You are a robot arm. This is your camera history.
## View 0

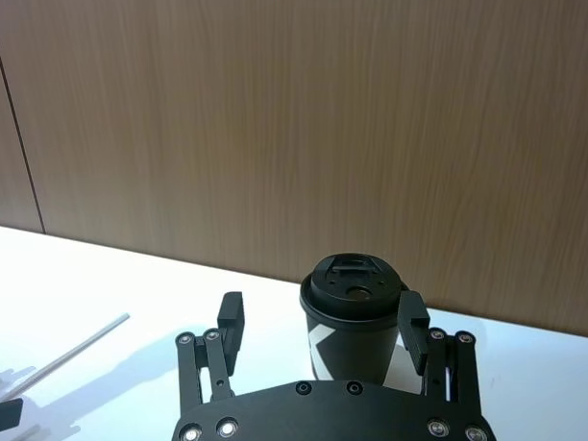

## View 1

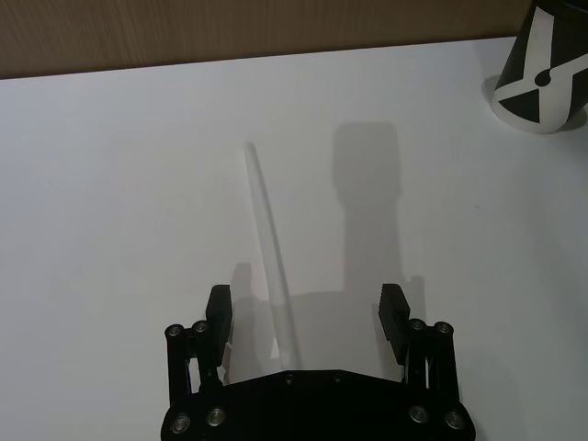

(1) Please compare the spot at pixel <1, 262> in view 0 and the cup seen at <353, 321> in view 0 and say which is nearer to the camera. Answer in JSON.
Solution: {"estimate": "cup seen at <353, 321> in view 0"}
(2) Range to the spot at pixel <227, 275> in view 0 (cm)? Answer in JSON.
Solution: {"estimate_cm": 51.6}
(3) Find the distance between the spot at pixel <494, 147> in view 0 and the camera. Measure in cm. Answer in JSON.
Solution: {"estimate_cm": 36.6}
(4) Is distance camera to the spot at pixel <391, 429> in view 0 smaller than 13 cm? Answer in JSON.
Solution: {"estimate": true}
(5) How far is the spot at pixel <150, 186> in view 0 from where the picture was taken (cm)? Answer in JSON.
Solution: {"estimate_cm": 52.1}
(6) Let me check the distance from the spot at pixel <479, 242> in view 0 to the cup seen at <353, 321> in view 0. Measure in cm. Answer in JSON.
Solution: {"estimate_cm": 21.3}
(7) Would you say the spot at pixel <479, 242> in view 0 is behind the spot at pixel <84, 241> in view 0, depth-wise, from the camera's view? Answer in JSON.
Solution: {"estimate": false}
